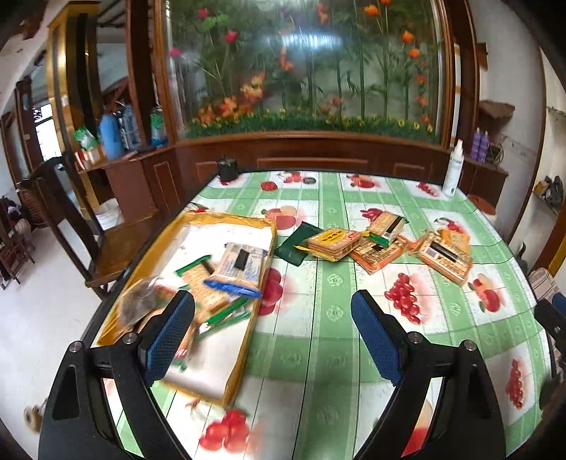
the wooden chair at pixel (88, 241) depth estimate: 73cm
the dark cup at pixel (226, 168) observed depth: 58cm
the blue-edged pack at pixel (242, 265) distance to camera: 27cm
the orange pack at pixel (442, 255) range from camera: 28cm
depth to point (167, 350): 7cm
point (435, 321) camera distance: 22cm
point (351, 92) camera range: 101cm
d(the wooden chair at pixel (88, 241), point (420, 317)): 114cm
